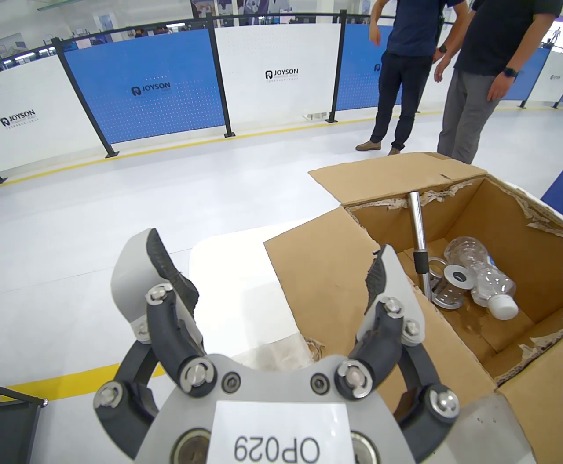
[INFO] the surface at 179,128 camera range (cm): 254.1
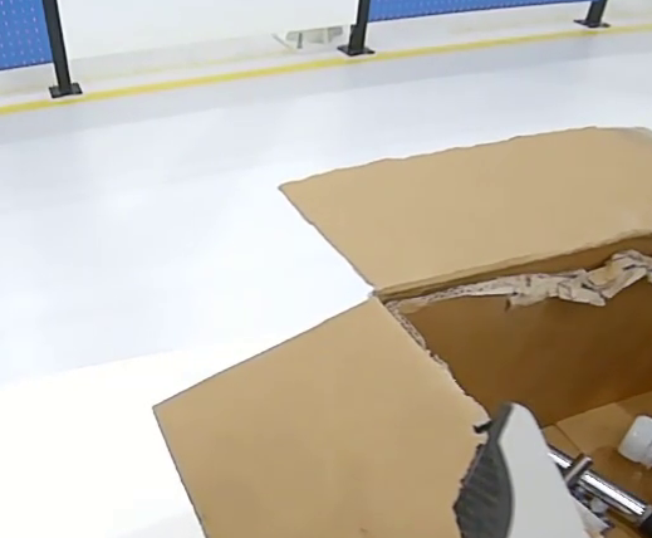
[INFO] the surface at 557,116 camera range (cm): 279.0
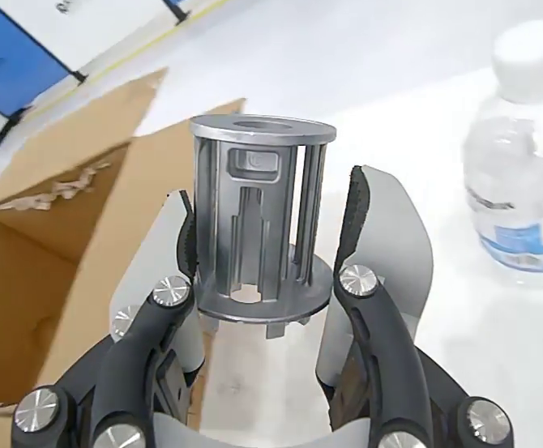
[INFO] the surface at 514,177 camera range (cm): 19.0
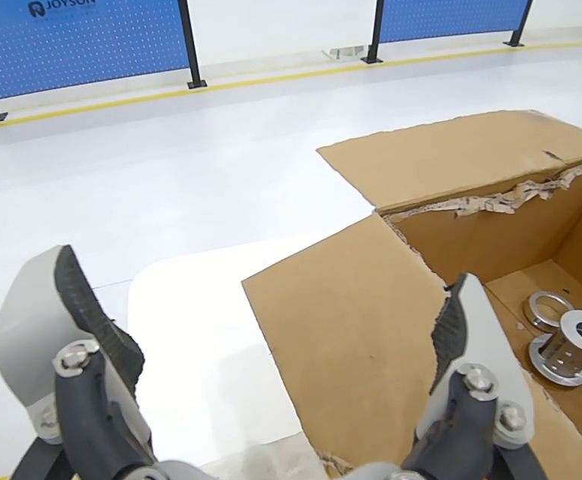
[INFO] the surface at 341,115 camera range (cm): 233.5
